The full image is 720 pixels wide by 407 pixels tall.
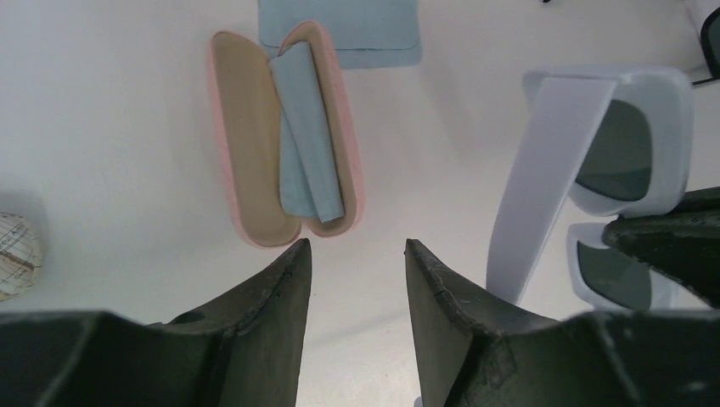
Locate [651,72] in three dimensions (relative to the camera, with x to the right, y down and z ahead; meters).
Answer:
(0.072, -0.034, 0.091)

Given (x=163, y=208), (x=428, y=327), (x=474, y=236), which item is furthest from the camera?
(x=474, y=236)

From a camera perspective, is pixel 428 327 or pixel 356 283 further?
pixel 356 283

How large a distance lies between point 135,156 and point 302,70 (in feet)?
0.476

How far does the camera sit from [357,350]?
0.921 feet

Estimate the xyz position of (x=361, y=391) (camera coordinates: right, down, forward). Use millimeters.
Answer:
(-1, 140, 277)

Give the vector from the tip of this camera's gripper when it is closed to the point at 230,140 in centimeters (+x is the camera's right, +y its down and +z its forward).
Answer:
(-8.5, -6.1, 9.2)

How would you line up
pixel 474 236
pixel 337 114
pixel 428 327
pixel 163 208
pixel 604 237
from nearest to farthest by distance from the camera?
pixel 428 327, pixel 604 237, pixel 337 114, pixel 163 208, pixel 474 236

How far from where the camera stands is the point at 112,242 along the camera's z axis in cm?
27.1

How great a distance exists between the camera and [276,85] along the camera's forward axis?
286mm

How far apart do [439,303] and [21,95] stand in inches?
13.95

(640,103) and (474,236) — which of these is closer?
(640,103)

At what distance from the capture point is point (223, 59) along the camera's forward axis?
25.1 centimetres

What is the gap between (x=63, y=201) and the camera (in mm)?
270

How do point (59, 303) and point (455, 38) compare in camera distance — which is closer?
point (59, 303)

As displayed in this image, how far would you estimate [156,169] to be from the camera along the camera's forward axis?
0.922 feet

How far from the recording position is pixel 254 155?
0.263 meters

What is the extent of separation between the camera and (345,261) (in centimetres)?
28.8

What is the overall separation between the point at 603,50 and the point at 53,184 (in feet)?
1.573

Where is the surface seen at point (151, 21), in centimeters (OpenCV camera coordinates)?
(-17.3, -15.1, 29.6)

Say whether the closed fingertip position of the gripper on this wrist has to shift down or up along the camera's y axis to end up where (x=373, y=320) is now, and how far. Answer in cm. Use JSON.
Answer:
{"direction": "down", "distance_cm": 7.1}

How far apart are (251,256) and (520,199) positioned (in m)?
0.221

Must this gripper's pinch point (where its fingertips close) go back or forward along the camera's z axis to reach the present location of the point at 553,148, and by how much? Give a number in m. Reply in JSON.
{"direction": "back", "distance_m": 0.048}

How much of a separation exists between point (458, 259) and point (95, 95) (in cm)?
31.5

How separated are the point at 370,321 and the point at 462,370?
0.749ft

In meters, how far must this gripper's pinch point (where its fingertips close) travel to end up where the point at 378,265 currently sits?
0.145

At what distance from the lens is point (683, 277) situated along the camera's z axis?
0.126 meters
